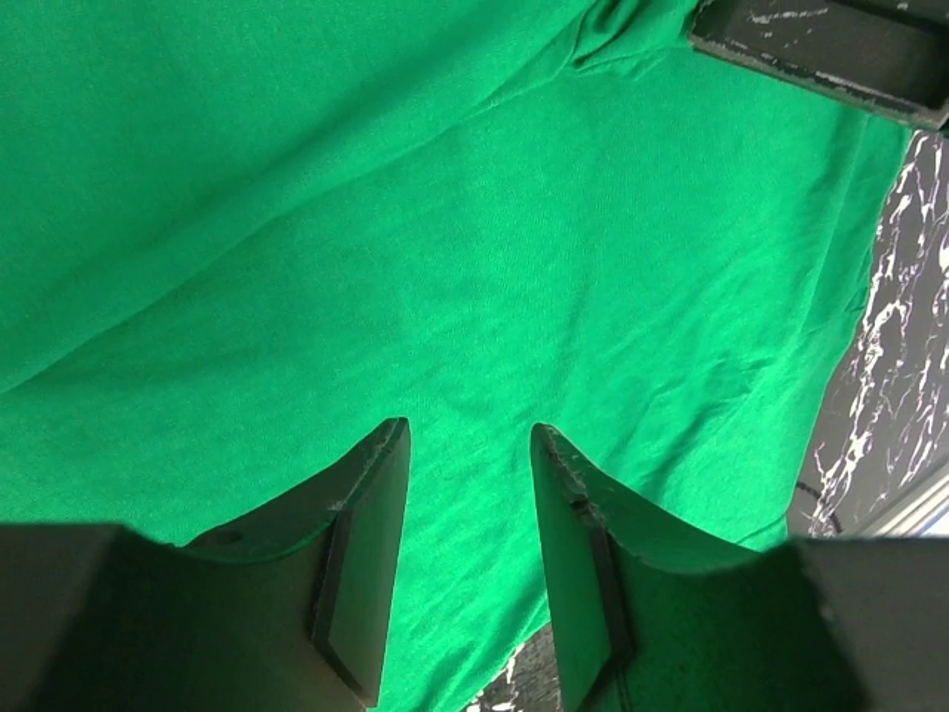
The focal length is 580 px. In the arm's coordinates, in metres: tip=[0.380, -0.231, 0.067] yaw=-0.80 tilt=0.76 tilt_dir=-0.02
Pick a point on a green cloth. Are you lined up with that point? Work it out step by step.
Green cloth: at (298, 223)
Where the gripper would land if lowered vertically: (381, 371)
Error right in the image: about -0.023 m
Error up in the image: about 0.049 m
Image right, in the arm's axes = (cos(yaw), sin(yaw)) = (cos(-0.80), sin(-0.80)) = (0.697, -0.717)
Image up, in the arm's axes = (-sin(yaw), cos(yaw)) = (0.717, 0.697)
Move = error right * image right + error up * image up = -0.023 * (0.697, -0.717) + 0.049 * (0.717, 0.697) = (0.019, 0.051) m
Target = tip + move = (0.380, -0.231) + (0.019, 0.051) = (0.399, -0.180) m
Distance to move = sqrt(0.019^2 + 0.051^2) = 0.054 m
Lined up (within 0.02 m)? 0.054 >= 0.02, so no
